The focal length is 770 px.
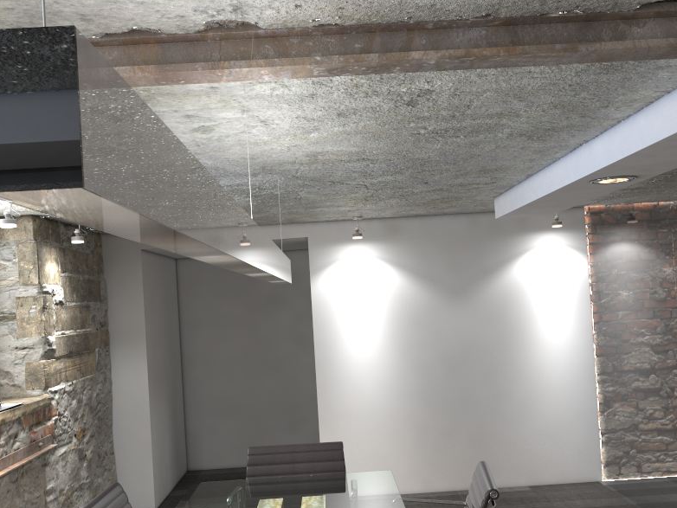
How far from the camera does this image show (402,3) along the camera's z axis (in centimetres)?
163

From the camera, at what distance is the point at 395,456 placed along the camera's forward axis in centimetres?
589

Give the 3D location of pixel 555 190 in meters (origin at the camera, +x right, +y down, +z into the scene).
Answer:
(1.08, -0.31, 3.82)

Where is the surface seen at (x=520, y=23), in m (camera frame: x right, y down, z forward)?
(0.41, -0.52, 1.76)

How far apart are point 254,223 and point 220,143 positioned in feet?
3.75

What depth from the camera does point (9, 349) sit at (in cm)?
454

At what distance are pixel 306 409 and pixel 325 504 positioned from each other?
13.8 feet

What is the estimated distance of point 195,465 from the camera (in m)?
7.20

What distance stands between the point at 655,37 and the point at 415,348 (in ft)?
14.3

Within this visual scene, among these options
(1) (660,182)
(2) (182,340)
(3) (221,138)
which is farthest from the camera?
(2) (182,340)

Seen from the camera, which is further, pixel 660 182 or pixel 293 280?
pixel 293 280

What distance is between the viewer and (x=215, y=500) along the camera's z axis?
326 centimetres

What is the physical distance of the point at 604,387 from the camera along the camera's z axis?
576 cm

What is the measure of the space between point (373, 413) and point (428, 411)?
17.0 inches

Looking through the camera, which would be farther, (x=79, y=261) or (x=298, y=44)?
(x=79, y=261)

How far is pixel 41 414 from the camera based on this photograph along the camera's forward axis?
4399 mm

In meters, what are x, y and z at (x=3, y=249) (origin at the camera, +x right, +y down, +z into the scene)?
(-1.98, -0.02, 4.57)

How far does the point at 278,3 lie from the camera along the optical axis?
5.22 feet

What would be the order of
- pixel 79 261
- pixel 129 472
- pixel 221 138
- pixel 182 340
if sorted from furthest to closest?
pixel 182 340
pixel 129 472
pixel 79 261
pixel 221 138

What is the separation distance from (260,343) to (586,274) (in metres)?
3.06

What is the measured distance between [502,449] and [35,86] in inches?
229

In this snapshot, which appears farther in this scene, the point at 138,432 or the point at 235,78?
the point at 138,432

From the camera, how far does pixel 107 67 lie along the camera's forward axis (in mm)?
614
